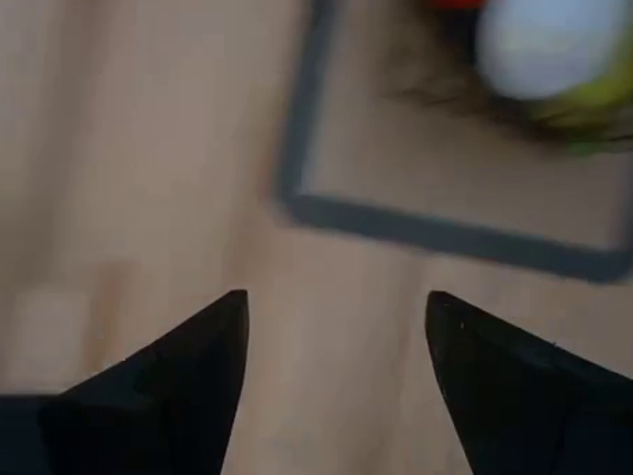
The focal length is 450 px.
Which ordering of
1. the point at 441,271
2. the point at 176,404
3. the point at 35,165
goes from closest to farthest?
the point at 176,404
the point at 35,165
the point at 441,271

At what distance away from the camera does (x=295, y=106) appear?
0.31 m

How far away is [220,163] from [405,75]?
0.480 feet

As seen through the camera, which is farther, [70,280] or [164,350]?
[70,280]

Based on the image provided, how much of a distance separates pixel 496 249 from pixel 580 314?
88 millimetres

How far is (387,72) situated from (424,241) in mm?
125

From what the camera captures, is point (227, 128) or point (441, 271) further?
point (441, 271)

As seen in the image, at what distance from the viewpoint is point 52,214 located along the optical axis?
0.29 metres

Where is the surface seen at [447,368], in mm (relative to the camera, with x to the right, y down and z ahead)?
(28, 28, 95)

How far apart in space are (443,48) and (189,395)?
0.32 m

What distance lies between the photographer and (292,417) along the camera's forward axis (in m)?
0.32

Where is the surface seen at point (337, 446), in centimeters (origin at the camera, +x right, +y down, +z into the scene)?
(1.6, 15.4, 32.7)

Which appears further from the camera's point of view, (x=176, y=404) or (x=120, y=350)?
(x=120, y=350)

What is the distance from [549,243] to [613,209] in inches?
2.31

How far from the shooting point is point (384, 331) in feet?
1.08

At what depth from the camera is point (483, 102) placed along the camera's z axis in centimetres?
33.1

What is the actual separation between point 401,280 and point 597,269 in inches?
6.30

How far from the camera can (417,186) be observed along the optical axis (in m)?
0.33

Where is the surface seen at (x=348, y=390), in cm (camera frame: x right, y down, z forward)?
(2.3, 11.2, 32.6)

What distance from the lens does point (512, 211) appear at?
0.34m

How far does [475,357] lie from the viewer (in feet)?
0.27

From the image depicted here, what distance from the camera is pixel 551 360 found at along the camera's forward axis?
71mm

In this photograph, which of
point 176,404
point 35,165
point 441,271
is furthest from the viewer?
point 441,271
